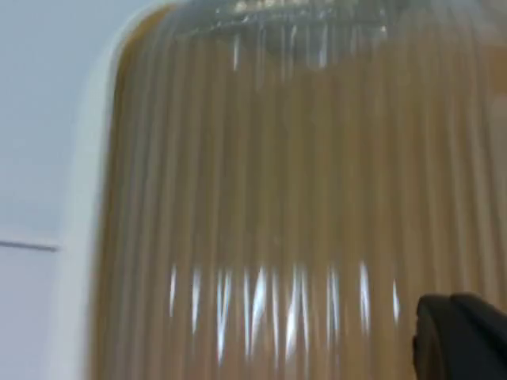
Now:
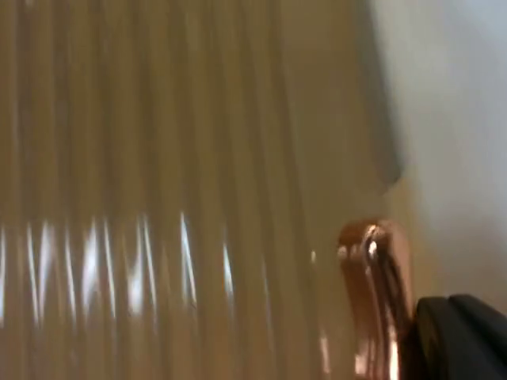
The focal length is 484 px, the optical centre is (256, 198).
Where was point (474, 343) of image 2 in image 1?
on the gripper
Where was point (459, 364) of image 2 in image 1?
on the gripper
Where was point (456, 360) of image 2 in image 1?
on the gripper
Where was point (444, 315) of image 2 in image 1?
on the gripper
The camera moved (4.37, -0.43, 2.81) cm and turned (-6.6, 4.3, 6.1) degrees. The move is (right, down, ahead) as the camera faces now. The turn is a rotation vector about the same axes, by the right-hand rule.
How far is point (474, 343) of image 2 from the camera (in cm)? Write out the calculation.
Match in image 1: it moves with the camera, so can't triangulate
Estimated depth ≈ 9.2 cm
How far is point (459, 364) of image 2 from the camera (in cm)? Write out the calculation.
Match in image 1: it moves with the camera, so can't triangulate
Estimated depth ≈ 8.6 cm
